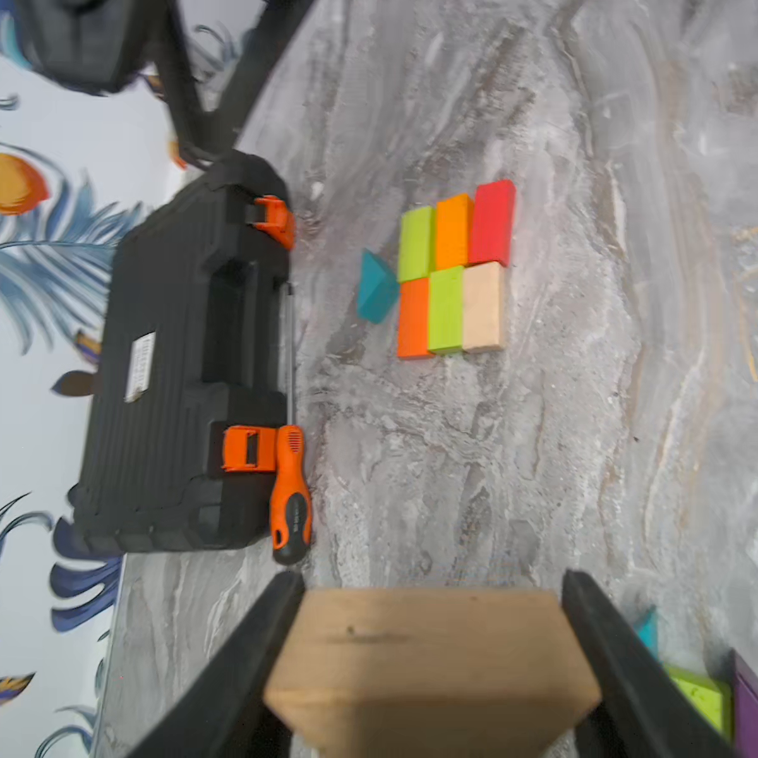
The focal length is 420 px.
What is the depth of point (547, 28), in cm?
33.8
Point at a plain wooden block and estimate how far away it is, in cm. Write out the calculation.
Pixel: (430, 661)
Edges: (271, 673), (592, 673)
Apparent span = 592 - 271 = 321 px
True span ~ 5.0 cm
Distance = focal length * true span / apparent span = 420 * 5.0 / 321 = 6.5 cm
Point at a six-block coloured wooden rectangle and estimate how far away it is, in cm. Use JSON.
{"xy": [453, 276], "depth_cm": 32.5}
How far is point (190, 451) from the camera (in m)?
0.357
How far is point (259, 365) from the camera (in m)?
0.399
